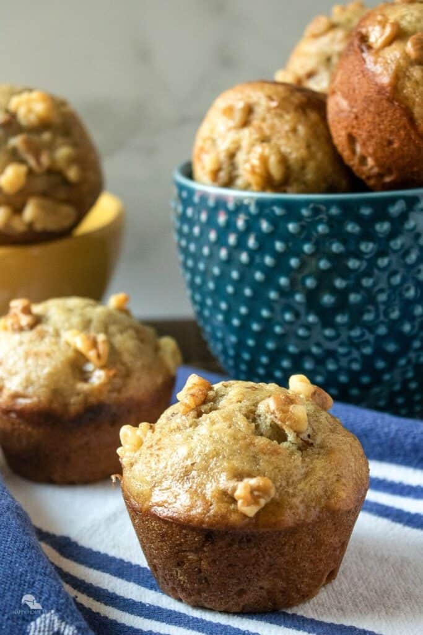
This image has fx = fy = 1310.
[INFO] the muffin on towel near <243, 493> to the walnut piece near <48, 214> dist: 7 inches
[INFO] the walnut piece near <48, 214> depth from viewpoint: 19 inches
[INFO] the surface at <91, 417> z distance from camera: 16 inches
